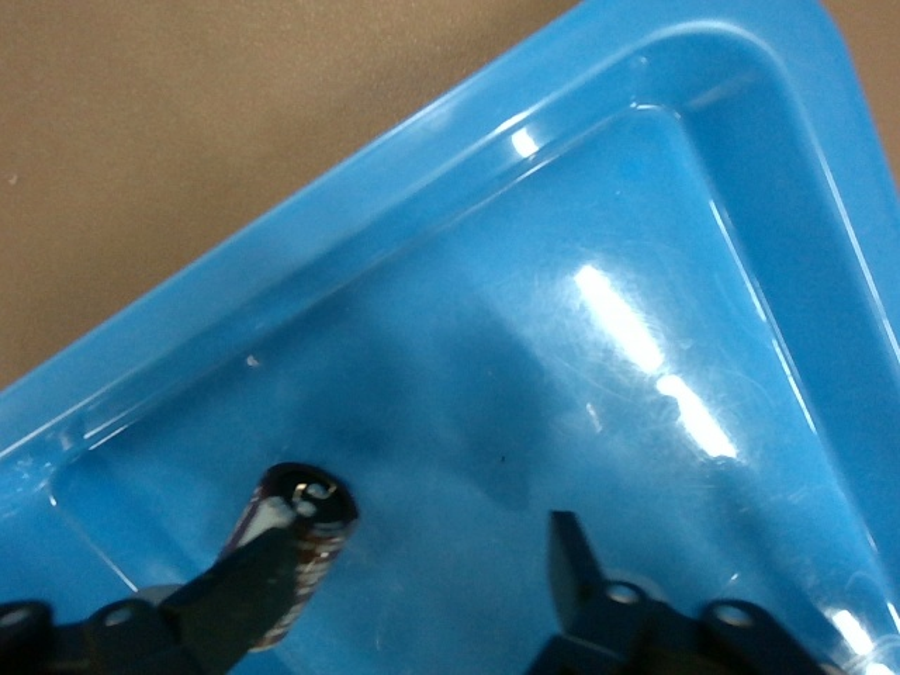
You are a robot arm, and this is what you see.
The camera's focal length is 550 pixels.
- wrist-cam TCP alignment to the electrolytic capacitor at (304, 543): Left by 3.1 cm, up by 0.8 cm.
- estimated depth of the electrolytic capacitor at (304, 543): 15.1 cm.
